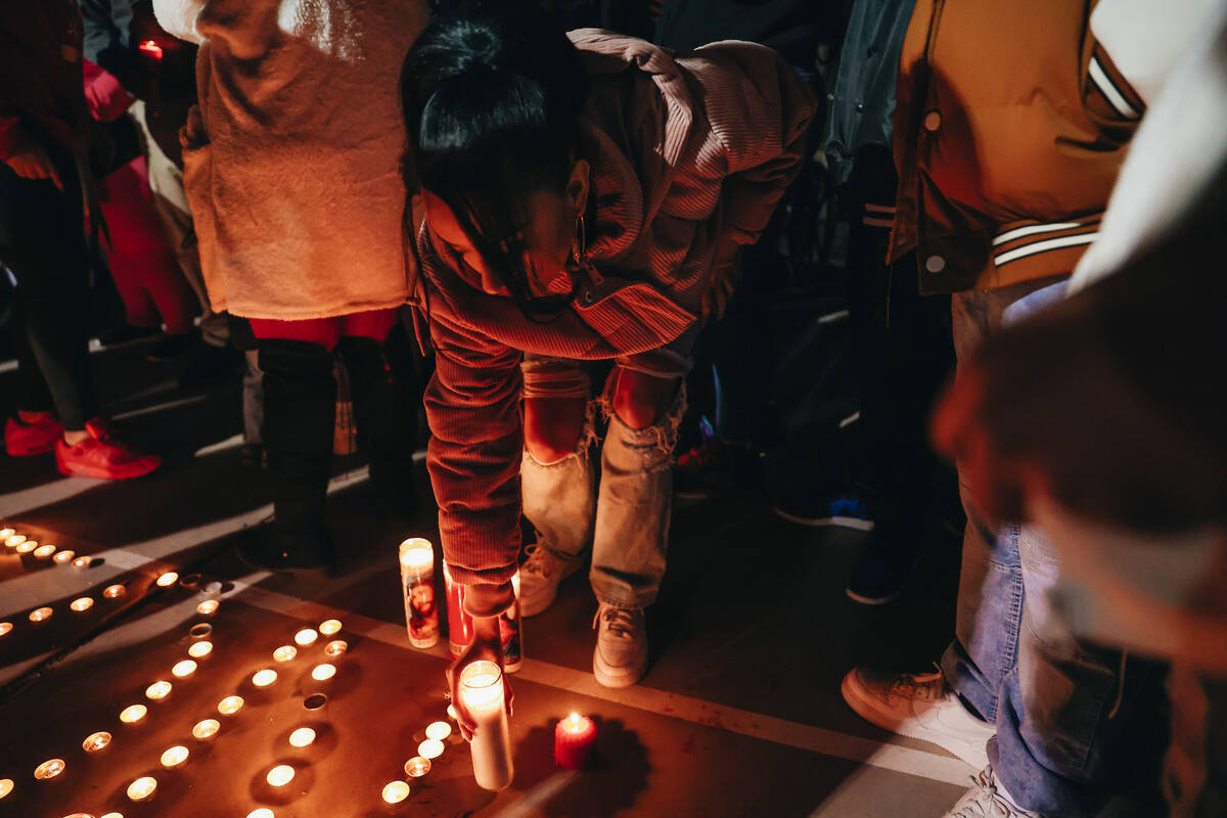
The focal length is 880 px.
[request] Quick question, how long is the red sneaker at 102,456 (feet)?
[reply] Measured end to end, the red sneaker at 102,456 is approximately 0.9 feet.
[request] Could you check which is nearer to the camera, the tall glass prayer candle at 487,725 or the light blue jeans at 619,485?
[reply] Weighing the tall glass prayer candle at 487,725 against the light blue jeans at 619,485 for camera distance, the nearer is the tall glass prayer candle.
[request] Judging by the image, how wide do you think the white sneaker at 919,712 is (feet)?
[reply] Side to side, the width of the white sneaker at 919,712 is about 0.4 feet.
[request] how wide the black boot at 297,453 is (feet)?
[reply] The physical width of the black boot at 297,453 comes out to 0.4 feet.
